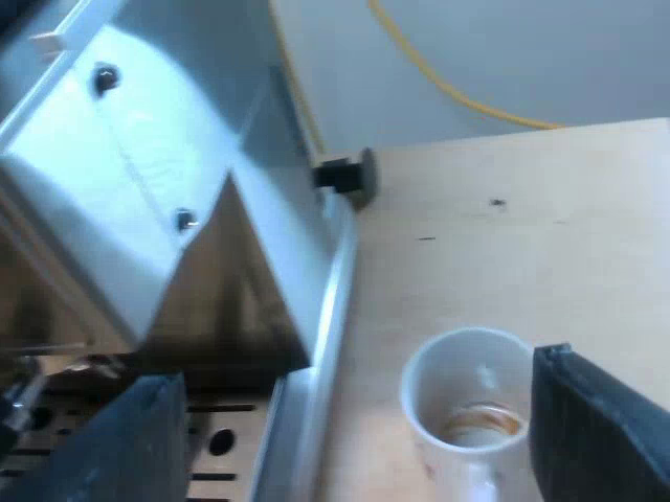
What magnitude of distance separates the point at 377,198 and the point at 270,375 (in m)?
0.25

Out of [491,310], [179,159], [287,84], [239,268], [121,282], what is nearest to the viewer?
[121,282]

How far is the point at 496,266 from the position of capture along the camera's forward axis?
54.5cm

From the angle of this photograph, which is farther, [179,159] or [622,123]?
[622,123]

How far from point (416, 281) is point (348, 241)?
0.07 meters

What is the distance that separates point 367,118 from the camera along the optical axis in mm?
1176

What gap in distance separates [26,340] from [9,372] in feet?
0.38

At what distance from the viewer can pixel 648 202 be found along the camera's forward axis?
55.8 centimetres

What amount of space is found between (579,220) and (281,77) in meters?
0.29

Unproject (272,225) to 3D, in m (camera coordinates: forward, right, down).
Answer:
(0.393, -0.044, -0.023)

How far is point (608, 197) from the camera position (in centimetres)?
57.2

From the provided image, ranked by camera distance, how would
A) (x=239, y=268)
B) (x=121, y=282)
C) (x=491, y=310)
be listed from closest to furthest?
(x=121, y=282) < (x=239, y=268) < (x=491, y=310)

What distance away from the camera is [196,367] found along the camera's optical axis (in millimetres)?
463

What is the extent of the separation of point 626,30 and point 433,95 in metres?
0.32

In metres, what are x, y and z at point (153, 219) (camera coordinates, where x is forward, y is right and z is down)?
(0.266, -0.079, -0.018)

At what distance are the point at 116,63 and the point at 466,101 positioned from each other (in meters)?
0.94

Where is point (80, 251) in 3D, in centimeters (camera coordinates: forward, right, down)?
(22.2, -9.1, -0.4)

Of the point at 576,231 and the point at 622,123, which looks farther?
the point at 622,123

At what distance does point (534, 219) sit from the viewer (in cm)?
57.3

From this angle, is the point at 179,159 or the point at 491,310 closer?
the point at 179,159

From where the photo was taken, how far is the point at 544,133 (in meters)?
0.65

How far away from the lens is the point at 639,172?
1.922 feet

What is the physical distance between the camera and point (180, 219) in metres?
0.29
